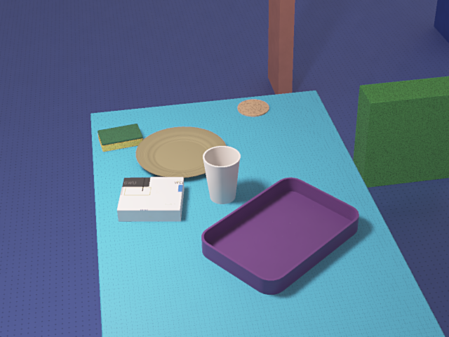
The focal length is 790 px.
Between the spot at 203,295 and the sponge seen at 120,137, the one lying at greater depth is the sponge seen at 120,137.
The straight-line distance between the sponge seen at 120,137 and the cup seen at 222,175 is 0.4 m.
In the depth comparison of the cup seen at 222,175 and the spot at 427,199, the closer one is the cup seen at 222,175.
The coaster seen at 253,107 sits 2.2 m from the camera.
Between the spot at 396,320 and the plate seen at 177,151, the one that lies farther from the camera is the plate seen at 177,151.
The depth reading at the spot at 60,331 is 2.6 m.
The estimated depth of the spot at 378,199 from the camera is 3.1 m.
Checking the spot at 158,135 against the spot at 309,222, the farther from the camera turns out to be the spot at 158,135.
